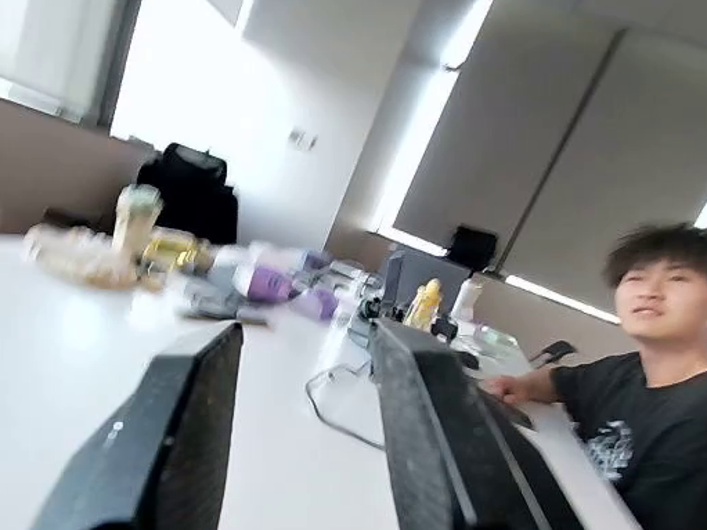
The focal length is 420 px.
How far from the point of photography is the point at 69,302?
0.596 metres

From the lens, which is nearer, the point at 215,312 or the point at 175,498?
the point at 175,498

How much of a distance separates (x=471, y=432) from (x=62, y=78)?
2.205 m

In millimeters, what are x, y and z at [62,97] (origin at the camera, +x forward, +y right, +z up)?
(1739, -1210, 697)

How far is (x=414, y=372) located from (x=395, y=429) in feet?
0.049

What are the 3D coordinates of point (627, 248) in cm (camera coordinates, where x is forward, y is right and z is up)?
(87.3, 53.2, 2.9)

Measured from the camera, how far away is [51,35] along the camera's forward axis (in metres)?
1.624

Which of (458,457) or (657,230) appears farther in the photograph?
(657,230)

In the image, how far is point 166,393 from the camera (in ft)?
0.216

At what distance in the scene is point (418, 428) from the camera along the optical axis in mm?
67

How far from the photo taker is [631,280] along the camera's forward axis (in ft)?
2.778

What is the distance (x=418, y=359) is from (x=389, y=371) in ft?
0.037

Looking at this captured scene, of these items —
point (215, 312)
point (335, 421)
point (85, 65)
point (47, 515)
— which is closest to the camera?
point (47, 515)

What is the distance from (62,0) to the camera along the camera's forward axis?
5.359 ft

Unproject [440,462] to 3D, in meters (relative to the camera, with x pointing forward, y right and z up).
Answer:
(0.059, 0.013, -0.028)

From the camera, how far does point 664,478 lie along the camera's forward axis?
655 millimetres

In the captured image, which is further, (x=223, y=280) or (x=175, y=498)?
(x=223, y=280)

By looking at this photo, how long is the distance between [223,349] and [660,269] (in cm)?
93.3

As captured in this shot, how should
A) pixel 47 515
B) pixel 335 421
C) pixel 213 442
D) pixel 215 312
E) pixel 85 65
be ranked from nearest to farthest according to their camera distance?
pixel 47 515, pixel 213 442, pixel 335 421, pixel 215 312, pixel 85 65

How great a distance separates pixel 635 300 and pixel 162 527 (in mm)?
947

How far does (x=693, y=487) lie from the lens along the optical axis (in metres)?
0.622

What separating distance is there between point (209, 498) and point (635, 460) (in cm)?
85.4

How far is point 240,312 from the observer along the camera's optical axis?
0.832 m
